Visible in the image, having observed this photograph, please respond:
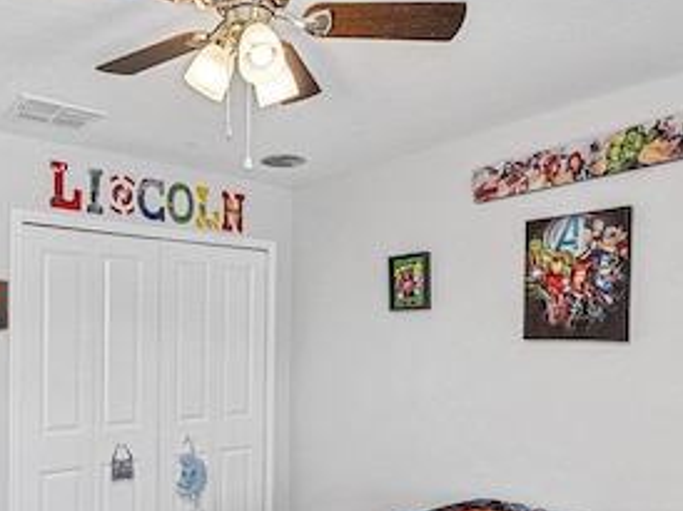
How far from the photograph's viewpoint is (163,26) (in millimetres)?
2114

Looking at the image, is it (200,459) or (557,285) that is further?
(200,459)

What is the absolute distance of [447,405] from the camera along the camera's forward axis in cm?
325

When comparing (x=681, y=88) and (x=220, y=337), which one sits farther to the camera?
(x=220, y=337)

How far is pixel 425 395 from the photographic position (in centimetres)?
335

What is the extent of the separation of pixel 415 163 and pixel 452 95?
762 mm

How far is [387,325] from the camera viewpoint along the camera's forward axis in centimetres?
358

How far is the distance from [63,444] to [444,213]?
224 centimetres

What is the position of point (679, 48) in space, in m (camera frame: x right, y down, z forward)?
(1.09, -0.65, 2.51)

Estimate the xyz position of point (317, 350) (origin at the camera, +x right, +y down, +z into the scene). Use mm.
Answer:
(-168, 603, 3980)

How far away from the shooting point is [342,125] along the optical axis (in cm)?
310

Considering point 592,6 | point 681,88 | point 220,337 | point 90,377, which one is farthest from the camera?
point 220,337

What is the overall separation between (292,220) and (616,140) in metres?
2.00

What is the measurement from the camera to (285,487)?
158 inches

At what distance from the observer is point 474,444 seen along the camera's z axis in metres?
3.12

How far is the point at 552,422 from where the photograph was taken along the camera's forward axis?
2.87 metres

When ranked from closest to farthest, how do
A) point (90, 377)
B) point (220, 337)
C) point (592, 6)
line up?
1. point (592, 6)
2. point (90, 377)
3. point (220, 337)

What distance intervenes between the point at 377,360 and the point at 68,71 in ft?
6.91

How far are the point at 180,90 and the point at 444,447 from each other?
2052mm

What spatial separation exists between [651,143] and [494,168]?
0.65 m

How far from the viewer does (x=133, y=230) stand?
3.43m

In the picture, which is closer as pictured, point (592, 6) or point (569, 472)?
point (592, 6)

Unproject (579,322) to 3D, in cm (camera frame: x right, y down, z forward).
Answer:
(95, 30, 282)
